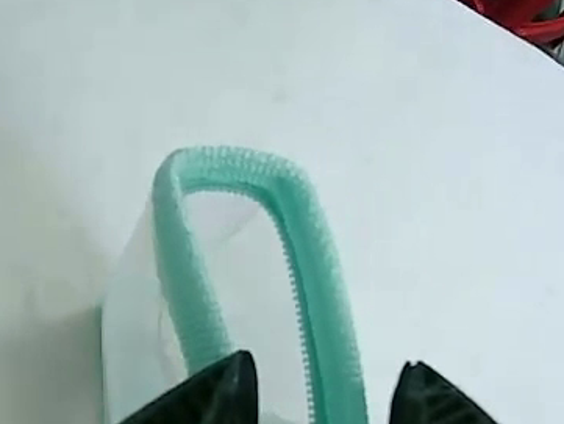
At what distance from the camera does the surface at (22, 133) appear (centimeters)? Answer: 29.7 cm
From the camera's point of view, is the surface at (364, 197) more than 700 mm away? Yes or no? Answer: No
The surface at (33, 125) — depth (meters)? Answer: 0.299 m
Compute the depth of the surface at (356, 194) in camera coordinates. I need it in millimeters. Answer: 338 mm
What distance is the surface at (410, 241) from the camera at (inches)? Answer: 13.5 in
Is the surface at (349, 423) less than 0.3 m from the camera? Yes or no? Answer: Yes
